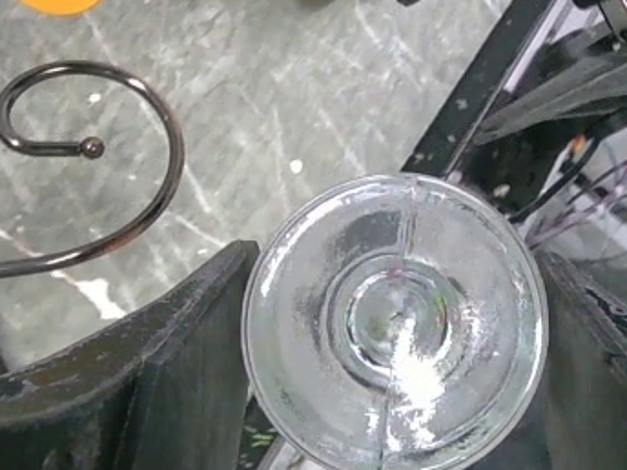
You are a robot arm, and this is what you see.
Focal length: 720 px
Checking: how far is the spot at x=214, y=88 from my camera right now, in millimeters?
Answer:
581 millimetres.
camera distance: the spot at x=516, y=183 less than the spot at x=241, y=243?
Answer:
No.
Which of these is closer to the viewer: the spot at x=234, y=416 or the spot at x=51, y=203?
Answer:
The spot at x=234, y=416.
If you stretched a string from the spot at x=296, y=257 straight to the spot at x=241, y=243, how long would it be, in millimeters?
Answer:
19 millimetres.
Is the spot at x=296, y=257 more than 100 millimetres from where the picture was taken?
Answer:
Yes.
In this photo, does the spot at x=542, y=310 lie less than 50 millimetres from the point the shot was taken from?
Answer:
No.
The spot at x=51, y=203 is how far from the spot at x=234, y=416, in millimeters?
Answer:
425 millimetres.
